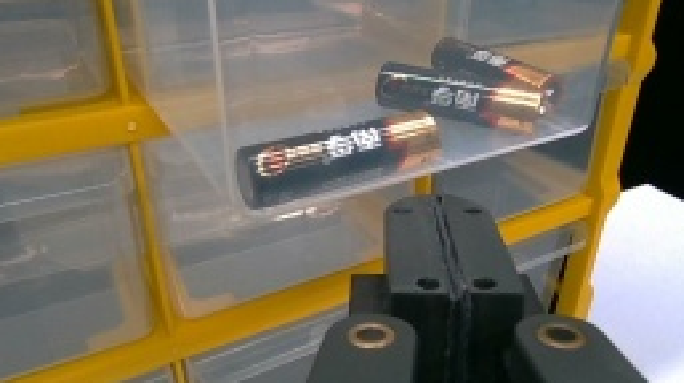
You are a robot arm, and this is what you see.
What depth does the camera see the black-and-gold AA battery located at (288,168) at? Report lengths in centimetres. Use a full sentence.
=> The black-and-gold AA battery located at (288,168) is at a depth of 13 centimeters.
